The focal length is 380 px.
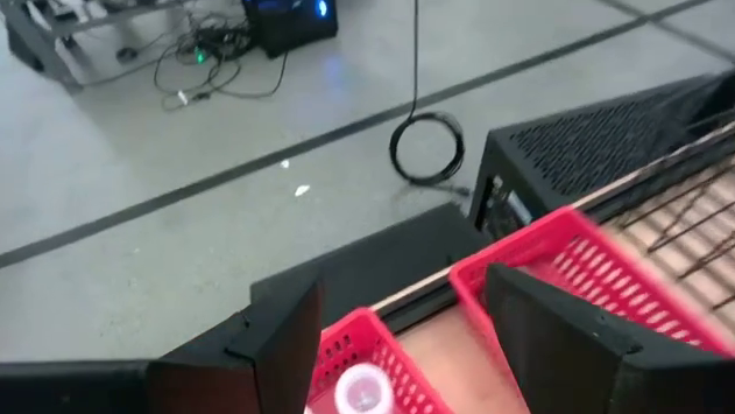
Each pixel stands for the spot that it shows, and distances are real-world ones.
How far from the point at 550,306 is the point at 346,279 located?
0.63m

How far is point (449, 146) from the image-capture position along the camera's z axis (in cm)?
148.8

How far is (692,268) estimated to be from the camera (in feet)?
0.98

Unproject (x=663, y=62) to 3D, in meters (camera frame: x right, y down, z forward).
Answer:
(1.429, -0.698, 1.794)

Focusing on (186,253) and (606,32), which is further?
(606,32)

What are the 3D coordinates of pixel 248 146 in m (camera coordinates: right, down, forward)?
(-0.510, -0.260, 1.624)

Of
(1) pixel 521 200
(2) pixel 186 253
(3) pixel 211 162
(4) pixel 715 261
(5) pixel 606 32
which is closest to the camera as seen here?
(4) pixel 715 261

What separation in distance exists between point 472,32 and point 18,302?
7.592 ft

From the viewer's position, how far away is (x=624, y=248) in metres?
0.31

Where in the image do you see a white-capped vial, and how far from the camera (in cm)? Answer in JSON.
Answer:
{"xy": [361, 391], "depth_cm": 20.3}

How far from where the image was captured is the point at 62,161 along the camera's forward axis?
1.68 meters

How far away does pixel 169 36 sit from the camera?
2.27m

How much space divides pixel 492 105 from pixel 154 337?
1.56 metres

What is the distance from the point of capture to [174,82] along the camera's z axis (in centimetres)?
198.6

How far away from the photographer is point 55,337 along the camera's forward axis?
3.845 ft

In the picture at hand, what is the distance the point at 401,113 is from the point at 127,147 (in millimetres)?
1238

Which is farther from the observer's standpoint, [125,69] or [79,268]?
[125,69]

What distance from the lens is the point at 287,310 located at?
2.94 inches
